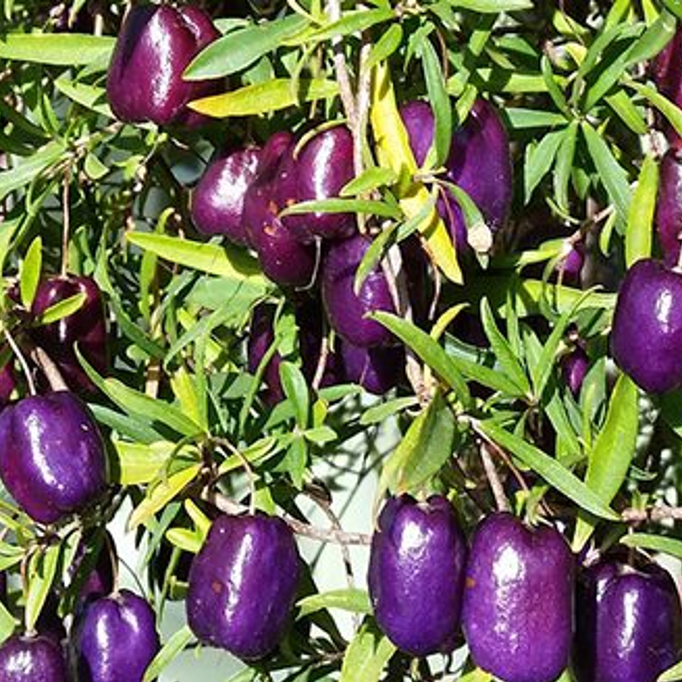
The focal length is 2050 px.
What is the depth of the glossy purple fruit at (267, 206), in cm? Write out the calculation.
Opposite edges: (272, 136), (302, 288)
True size ~ 2.0 cm
Size in the image = sqrt((302 - 272)**2 + (288 - 136)**2) = 155 px
Depth = focal length * true size / size in the image = 2050 * 2.0 / 155 = 26.5 cm
